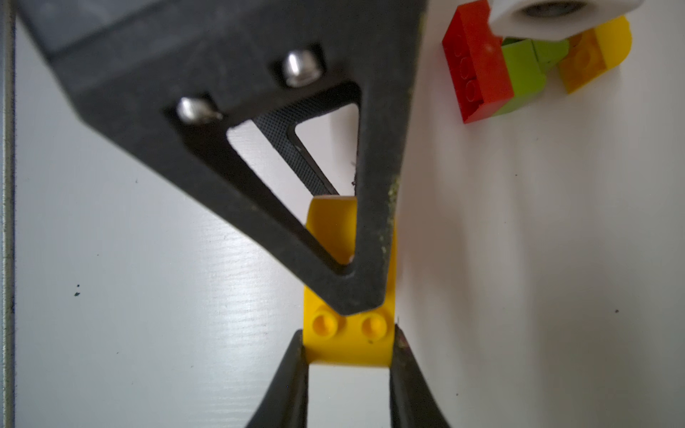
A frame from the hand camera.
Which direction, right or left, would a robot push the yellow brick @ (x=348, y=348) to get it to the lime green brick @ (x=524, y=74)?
Right

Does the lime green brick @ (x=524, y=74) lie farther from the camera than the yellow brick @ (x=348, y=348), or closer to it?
Farther

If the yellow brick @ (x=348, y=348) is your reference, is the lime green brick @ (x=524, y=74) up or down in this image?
Up

